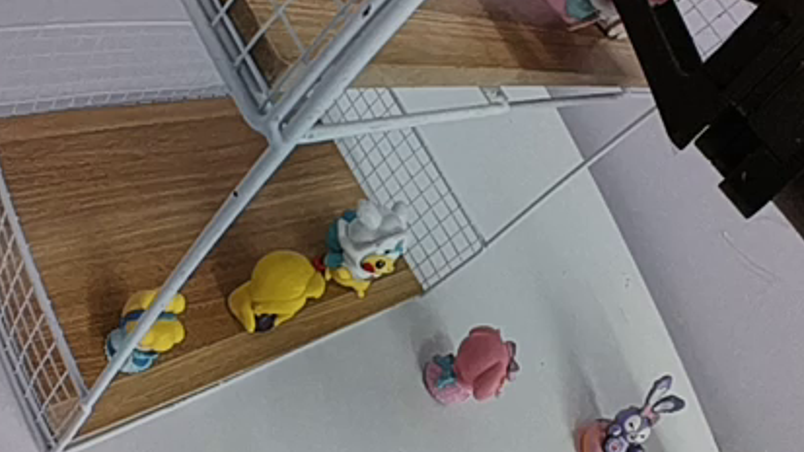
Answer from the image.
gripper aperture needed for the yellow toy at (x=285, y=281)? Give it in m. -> The yellow toy at (x=285, y=281): about 0.034 m.
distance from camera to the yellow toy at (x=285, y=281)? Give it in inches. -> It's 13.7 in away.
